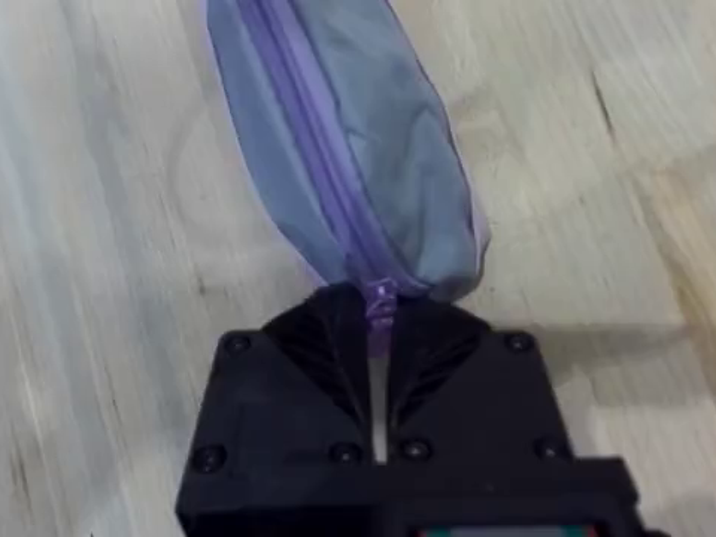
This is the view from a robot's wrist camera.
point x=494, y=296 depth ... 25.0 centimetres
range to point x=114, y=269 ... 28.8 centimetres
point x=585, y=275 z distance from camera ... 24.2 centimetres
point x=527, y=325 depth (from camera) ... 24.6 centimetres
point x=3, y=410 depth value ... 29.7 centimetres
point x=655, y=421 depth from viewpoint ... 23.4 centimetres
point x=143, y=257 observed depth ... 28.6 centimetres
